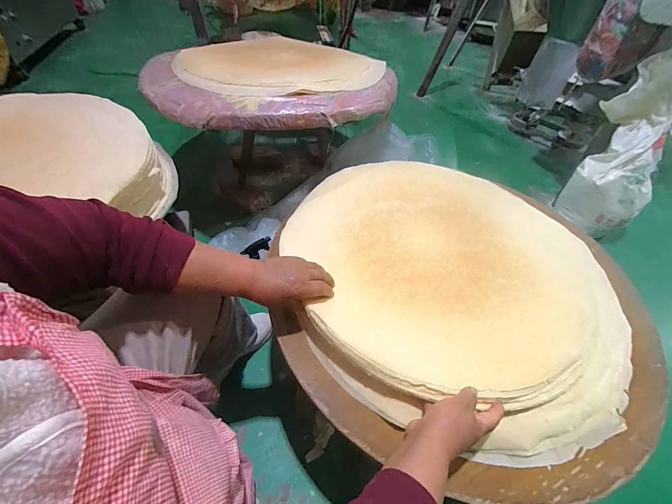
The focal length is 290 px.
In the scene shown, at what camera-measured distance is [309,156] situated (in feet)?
4.63

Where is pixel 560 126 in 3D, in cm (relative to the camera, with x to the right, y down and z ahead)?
(122.9, -68.9, 160.3)

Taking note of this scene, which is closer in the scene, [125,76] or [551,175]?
[551,175]

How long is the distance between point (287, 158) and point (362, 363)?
118.4 centimetres

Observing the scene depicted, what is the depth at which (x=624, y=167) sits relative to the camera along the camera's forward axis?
102.6 cm

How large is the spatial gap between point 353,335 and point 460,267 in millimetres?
265

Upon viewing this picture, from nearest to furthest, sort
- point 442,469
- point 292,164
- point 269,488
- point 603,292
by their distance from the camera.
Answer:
point 442,469 < point 603,292 < point 269,488 < point 292,164

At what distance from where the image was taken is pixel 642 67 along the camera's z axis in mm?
964

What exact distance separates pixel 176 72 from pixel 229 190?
433 mm

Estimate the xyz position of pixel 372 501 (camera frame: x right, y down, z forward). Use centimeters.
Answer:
(3.3, 22.7, 26.6)

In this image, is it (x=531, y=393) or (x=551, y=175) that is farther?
(x=551, y=175)

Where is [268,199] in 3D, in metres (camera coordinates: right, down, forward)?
(-0.274, -0.212, 1.178)

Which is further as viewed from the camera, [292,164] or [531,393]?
[292,164]

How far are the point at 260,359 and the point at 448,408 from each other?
59.2cm

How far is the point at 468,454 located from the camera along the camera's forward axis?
41.6 centimetres

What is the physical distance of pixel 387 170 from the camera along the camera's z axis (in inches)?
30.86

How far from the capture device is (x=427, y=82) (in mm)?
1962

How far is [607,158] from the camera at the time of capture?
1.06m

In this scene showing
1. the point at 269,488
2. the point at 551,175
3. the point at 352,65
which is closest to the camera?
the point at 269,488

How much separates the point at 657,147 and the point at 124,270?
159.3cm

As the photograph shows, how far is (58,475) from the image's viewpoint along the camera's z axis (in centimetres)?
17.1

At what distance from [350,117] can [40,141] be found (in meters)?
0.69

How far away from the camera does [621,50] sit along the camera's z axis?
99.1 cm
